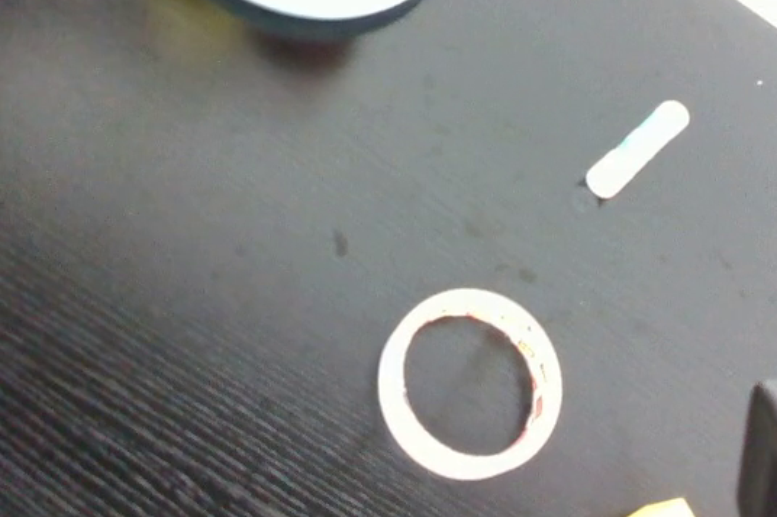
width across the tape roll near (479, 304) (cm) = 9.0
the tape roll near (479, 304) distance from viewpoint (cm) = 45.2
